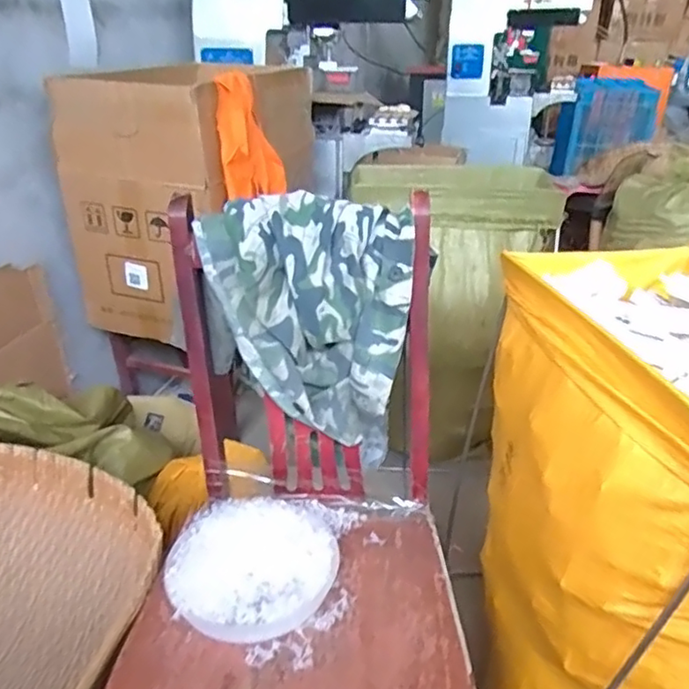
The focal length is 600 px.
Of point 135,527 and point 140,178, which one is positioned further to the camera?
point 140,178

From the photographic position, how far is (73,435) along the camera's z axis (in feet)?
4.11

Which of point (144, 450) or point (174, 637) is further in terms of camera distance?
point (144, 450)

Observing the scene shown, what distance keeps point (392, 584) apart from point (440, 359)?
908 millimetres

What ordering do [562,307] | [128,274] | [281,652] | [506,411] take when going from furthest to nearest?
1. [128,274]
2. [506,411]
3. [562,307]
4. [281,652]

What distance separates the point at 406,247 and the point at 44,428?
84.9 cm

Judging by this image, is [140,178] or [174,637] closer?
[174,637]

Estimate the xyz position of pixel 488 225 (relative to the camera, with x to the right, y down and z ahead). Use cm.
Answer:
(36.5, -30.0, 153.2)

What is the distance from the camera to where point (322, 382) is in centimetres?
83.2

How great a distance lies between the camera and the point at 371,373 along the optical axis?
2.661 feet

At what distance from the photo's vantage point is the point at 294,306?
0.77 metres

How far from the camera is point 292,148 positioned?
163.1 cm

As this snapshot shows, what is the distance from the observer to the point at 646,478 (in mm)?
649

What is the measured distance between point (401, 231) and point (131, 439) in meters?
0.86

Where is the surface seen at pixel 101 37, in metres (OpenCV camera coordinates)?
(-0.686, -0.868, 1.708)

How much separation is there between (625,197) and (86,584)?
76.36 inches

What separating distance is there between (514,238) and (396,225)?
2.817ft

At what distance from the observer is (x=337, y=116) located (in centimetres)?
201.2

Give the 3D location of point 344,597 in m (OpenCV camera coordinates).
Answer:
(0.001, 0.336, 0.801)

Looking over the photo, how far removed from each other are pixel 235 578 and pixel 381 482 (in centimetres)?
29.1

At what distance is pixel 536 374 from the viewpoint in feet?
2.78

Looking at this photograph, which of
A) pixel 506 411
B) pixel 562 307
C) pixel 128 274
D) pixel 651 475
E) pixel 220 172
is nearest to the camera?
pixel 651 475

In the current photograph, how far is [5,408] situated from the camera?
1.19 metres
